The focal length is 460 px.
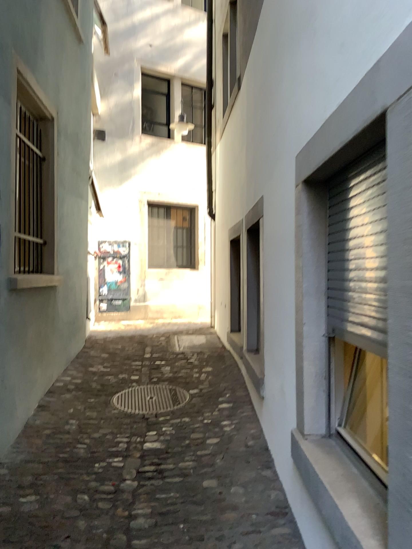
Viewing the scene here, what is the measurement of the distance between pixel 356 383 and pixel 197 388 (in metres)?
2.39

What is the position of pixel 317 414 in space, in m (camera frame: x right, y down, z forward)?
(0.50, 0.63, 2.05)

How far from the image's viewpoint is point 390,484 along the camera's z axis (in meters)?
1.10

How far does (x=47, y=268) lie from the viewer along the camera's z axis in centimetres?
424

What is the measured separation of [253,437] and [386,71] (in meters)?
2.62

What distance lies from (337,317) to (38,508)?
5.89ft

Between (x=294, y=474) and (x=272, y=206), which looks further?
(x=272, y=206)

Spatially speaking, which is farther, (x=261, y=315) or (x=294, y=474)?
(x=261, y=315)

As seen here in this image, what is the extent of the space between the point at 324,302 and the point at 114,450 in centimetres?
179

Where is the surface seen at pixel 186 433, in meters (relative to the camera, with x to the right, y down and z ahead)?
(-0.14, 1.15, 3.27)

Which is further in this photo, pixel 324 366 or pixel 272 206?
pixel 272 206

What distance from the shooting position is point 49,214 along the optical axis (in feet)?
14.2

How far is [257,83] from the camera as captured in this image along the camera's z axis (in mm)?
3701

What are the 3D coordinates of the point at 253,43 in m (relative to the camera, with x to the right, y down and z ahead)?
(0.40, -1.98, 3.93)

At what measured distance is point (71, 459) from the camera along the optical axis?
9.36ft

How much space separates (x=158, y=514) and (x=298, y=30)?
8.05 ft

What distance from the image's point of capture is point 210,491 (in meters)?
2.51

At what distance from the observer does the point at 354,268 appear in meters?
1.66

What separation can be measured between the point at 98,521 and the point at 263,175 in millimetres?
2401

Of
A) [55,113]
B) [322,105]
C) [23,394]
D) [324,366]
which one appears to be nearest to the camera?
[322,105]

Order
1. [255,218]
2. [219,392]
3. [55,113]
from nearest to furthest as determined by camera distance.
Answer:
1. [255,218]
2. [219,392]
3. [55,113]

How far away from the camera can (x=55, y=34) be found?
14.8ft

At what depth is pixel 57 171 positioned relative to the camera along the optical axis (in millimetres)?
4609
